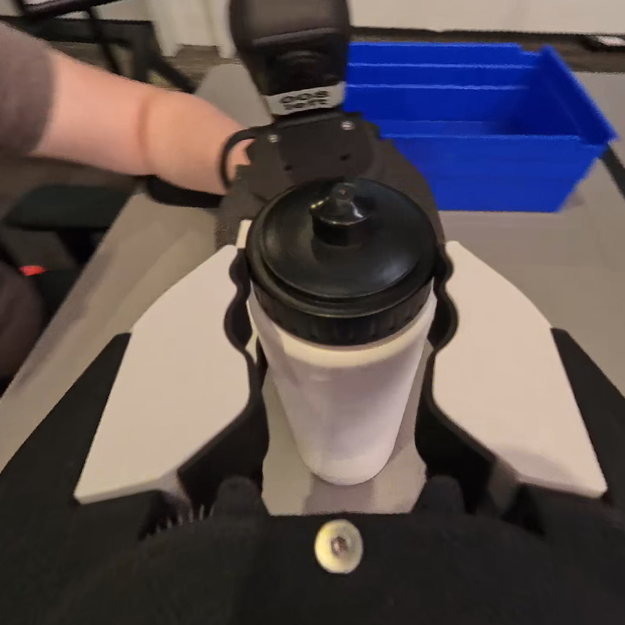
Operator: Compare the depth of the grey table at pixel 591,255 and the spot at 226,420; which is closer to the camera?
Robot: spot at 226,420
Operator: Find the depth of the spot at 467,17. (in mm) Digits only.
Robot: 2276
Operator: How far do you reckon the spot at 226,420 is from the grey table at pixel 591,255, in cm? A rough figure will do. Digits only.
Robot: 43
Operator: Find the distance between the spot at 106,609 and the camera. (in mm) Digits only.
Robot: 51
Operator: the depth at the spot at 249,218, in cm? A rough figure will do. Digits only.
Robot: 21
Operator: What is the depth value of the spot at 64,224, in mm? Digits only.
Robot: 609
